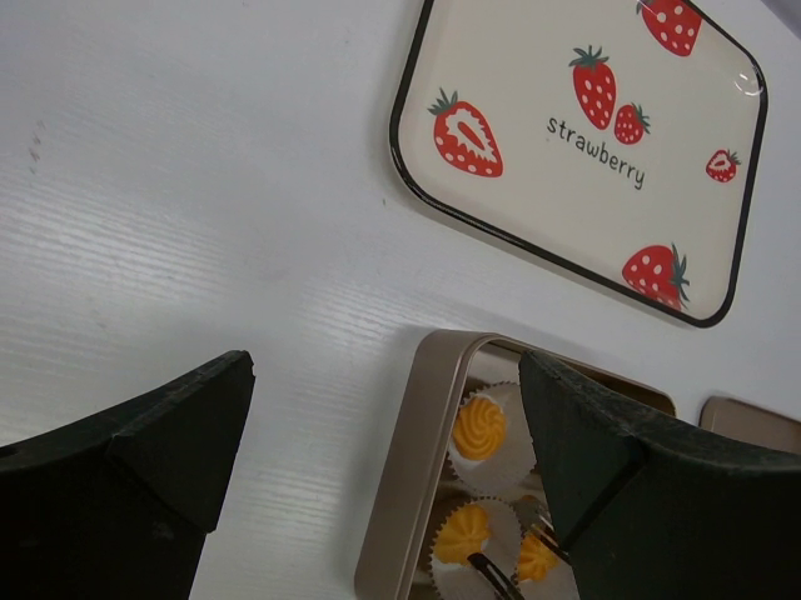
Would you say the small round orange-yellow cookie at [479, 431] sits to the right of the claw? (Y/N)

Y

Assuming the small round orange-yellow cookie at [479, 431] stays put, should the lid at [585, 130] be carried down or up in the picture to reach it?

down

which way should the gripper go, right or left, to give the lid at [585, 130] more room?

left

